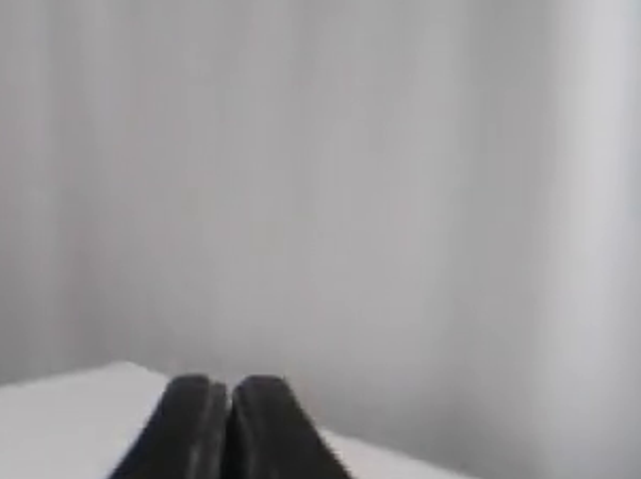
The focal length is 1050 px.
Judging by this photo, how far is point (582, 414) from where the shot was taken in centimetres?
92.6

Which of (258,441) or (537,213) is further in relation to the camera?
(537,213)

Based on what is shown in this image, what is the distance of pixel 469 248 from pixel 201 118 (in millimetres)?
417

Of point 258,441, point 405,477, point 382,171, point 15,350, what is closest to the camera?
point 258,441

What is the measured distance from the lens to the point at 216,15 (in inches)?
48.14

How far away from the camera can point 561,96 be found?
35.85 inches

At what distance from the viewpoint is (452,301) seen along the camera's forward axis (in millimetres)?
1015

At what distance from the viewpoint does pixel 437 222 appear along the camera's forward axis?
101.9 cm

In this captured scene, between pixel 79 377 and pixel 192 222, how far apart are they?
234 mm

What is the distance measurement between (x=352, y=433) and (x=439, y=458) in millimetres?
116

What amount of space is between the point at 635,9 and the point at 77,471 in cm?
60.6

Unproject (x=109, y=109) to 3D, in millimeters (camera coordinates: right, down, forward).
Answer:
(-287, -177, 1406)

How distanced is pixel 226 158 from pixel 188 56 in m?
0.143

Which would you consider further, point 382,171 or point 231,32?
point 231,32

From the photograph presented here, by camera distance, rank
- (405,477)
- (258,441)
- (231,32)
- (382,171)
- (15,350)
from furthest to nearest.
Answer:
(15,350), (231,32), (382,171), (405,477), (258,441)

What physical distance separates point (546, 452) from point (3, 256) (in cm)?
103.3

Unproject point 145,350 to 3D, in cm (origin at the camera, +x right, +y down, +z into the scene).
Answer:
(-23.3, 14.8, 138.7)

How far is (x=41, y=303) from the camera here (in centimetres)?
159.4

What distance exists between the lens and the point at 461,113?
0.987m

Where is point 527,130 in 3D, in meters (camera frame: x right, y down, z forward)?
(0.179, -0.095, 0.938)

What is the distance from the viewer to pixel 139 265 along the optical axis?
1385 mm

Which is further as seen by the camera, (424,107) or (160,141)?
(160,141)

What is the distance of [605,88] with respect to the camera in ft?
2.893
